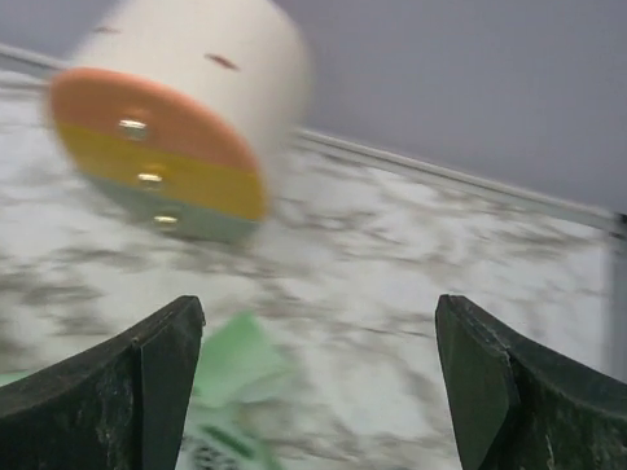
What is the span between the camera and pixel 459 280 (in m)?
0.629

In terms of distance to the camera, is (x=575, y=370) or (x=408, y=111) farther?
(x=408, y=111)

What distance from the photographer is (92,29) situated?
0.720 meters

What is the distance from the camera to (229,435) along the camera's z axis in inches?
16.83

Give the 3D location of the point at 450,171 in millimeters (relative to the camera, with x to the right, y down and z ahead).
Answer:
(194, -90, 714)

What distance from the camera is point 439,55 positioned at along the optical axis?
581mm

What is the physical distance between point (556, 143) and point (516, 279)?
0.181m

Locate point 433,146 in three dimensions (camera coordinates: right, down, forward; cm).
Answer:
(16.8, -12.3, 70.5)

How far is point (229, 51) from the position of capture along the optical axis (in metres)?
0.476

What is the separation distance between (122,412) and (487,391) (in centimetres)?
7.0

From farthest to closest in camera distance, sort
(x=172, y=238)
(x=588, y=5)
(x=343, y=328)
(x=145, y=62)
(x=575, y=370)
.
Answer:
(x=172, y=238), (x=343, y=328), (x=588, y=5), (x=145, y=62), (x=575, y=370)

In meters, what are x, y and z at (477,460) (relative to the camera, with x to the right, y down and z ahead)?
(0.035, 0.048, 0.106)

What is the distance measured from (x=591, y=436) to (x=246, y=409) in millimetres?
438

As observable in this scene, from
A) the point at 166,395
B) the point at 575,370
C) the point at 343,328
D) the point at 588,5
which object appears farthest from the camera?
the point at 343,328

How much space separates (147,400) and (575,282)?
2.107ft

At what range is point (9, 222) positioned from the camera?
65.6 cm

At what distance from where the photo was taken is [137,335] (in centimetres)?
11.1

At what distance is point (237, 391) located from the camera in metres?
0.466

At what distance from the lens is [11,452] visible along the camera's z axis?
63mm

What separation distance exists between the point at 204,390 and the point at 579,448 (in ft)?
1.381

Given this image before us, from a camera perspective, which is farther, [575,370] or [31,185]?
[31,185]

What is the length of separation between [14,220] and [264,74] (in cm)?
39.0

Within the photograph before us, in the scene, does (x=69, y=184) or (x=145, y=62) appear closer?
(x=145, y=62)
